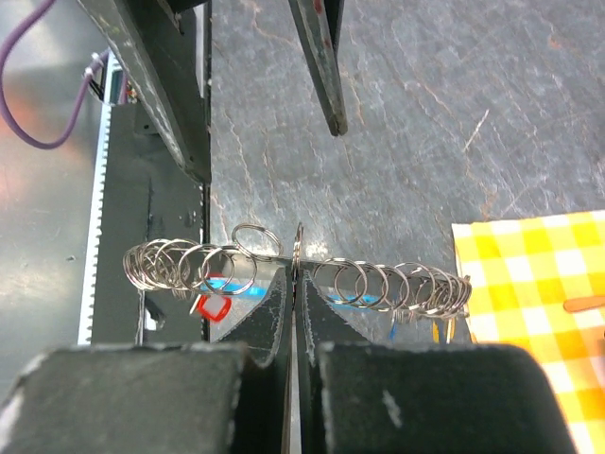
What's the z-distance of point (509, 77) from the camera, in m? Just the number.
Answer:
0.447
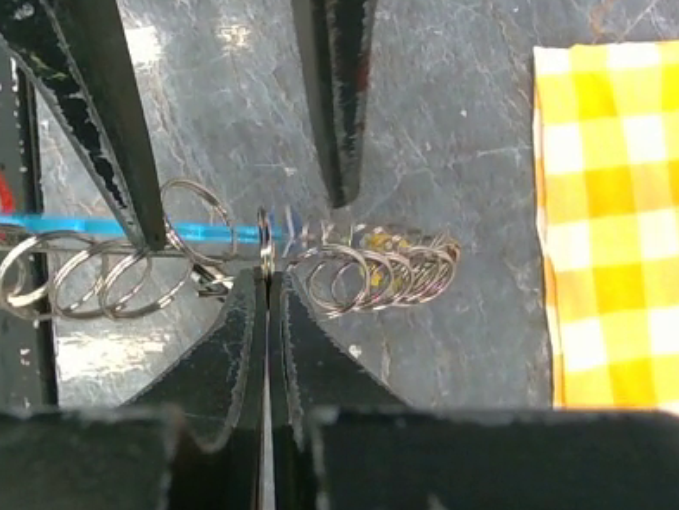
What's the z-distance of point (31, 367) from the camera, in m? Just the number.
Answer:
0.325
